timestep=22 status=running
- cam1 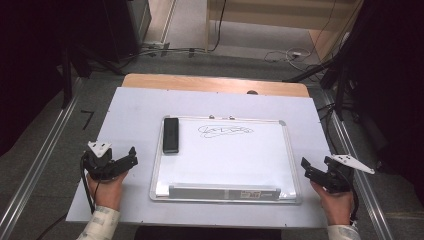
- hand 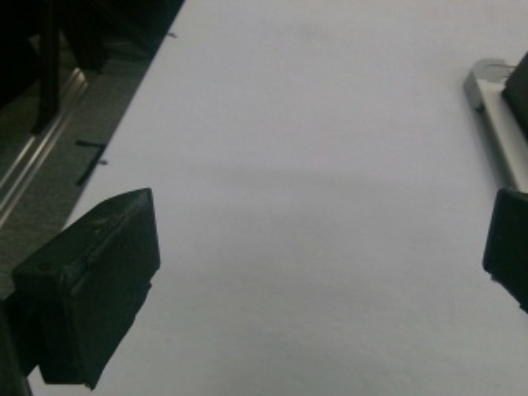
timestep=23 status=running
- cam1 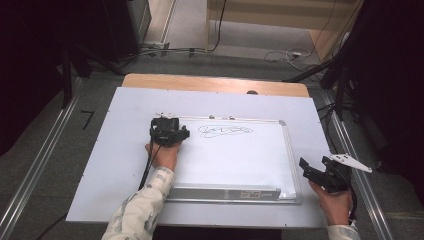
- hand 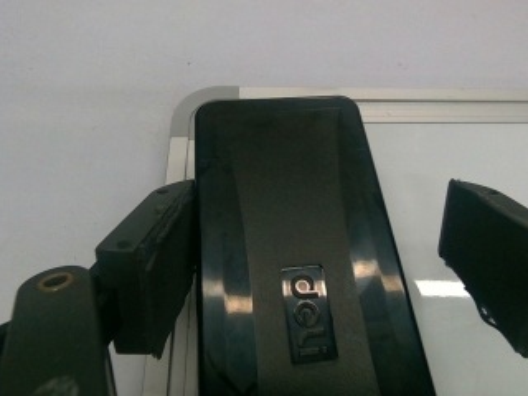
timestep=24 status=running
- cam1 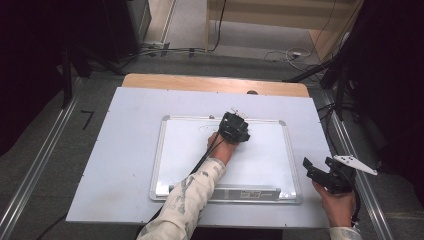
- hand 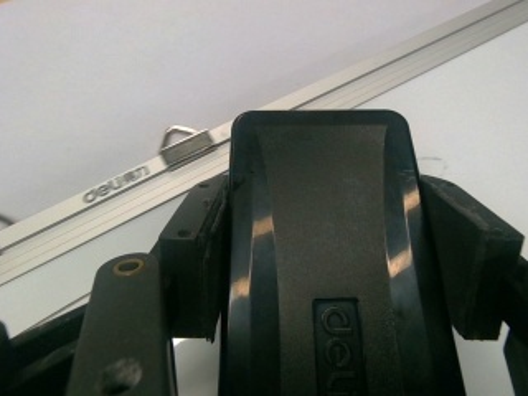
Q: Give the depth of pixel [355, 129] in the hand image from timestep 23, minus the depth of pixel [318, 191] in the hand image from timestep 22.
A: -91 millimeters
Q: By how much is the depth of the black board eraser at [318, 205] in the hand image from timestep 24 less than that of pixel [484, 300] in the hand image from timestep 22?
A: 71 millimeters
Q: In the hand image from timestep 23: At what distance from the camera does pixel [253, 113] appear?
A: 92 millimeters
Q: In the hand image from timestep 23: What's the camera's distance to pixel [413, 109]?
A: 141 millimeters
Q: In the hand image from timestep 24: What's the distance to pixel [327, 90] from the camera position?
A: 137 millimeters
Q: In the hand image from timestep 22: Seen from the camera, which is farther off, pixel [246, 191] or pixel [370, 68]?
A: pixel [370, 68]
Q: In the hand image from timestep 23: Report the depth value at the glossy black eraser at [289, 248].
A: 76 millimeters
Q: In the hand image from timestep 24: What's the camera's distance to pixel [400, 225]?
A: 74 millimeters
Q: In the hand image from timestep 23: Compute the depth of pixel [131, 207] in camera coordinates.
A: 133 millimeters
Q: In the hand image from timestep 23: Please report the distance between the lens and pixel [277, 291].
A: 72 millimeters
